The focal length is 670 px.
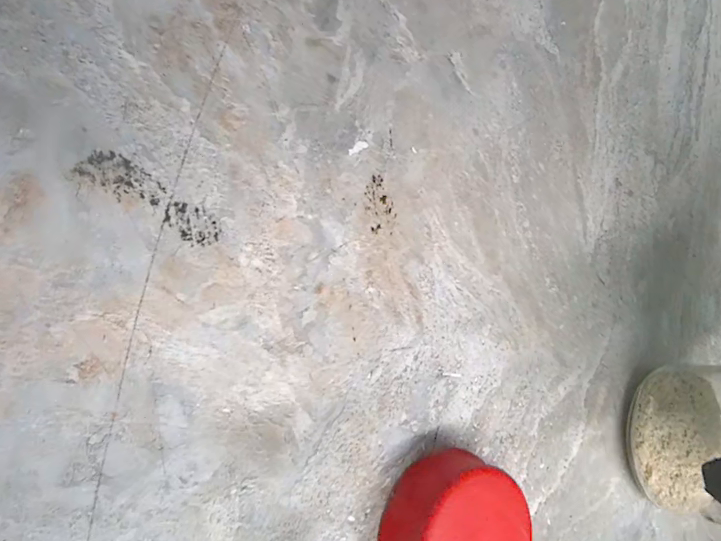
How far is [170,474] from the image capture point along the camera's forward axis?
0.29 m

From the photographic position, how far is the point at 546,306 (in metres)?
0.38

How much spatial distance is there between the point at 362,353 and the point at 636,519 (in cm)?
21.3

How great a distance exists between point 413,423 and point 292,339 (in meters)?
0.07

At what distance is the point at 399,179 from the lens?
1.124ft

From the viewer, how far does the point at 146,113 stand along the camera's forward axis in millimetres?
290

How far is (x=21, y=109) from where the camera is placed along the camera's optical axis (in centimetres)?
27.1

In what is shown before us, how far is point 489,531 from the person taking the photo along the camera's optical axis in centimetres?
31.6

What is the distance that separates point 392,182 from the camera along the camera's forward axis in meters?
0.34

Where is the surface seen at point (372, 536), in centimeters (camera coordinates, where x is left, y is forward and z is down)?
(-0.9, 32.5, 11.2)

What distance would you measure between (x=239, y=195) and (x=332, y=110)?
61 millimetres

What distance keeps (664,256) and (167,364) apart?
1.051 ft

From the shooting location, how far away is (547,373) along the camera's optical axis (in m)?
0.38

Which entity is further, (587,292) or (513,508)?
(587,292)

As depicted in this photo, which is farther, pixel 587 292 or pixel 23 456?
pixel 587 292

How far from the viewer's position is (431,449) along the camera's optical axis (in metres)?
0.34

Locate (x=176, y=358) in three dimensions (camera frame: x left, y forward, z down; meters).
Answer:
(0.068, 0.289, 0.031)

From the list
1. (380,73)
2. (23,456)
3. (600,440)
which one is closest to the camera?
(23,456)

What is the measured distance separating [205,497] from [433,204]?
161 mm

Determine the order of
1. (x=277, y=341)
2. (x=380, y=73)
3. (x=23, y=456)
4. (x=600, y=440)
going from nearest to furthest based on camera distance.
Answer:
1. (x=23, y=456)
2. (x=277, y=341)
3. (x=380, y=73)
4. (x=600, y=440)

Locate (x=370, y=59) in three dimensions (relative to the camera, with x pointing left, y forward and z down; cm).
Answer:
(-0.7, 33.9, -10.1)

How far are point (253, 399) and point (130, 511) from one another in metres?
0.06

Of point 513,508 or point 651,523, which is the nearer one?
point 513,508
